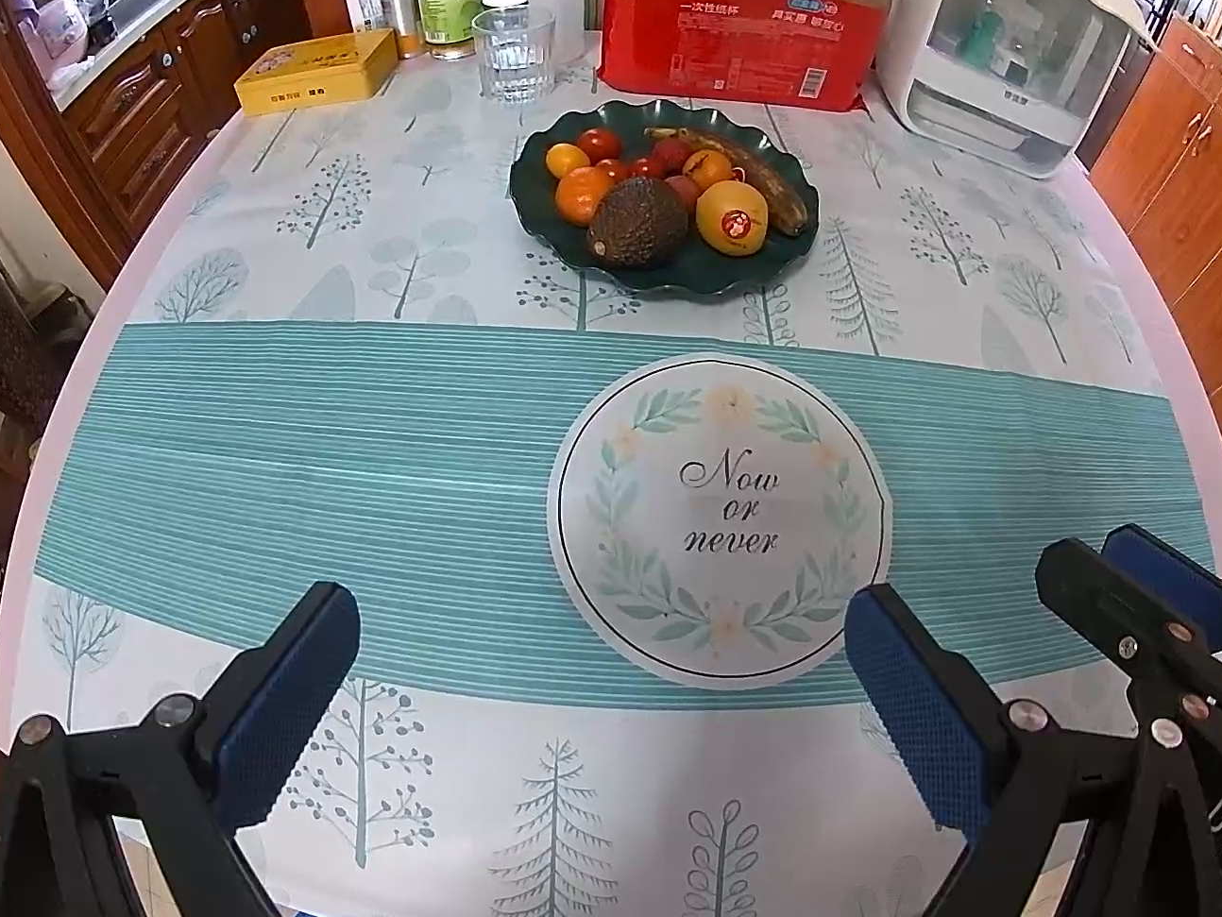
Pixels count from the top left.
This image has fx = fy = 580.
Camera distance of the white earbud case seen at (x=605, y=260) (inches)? no white earbud case in view
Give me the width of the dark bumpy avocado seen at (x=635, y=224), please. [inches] 2.7 inches
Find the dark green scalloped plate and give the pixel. (x=732, y=280)
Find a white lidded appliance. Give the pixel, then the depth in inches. (x=1015, y=59), 16.0 inches
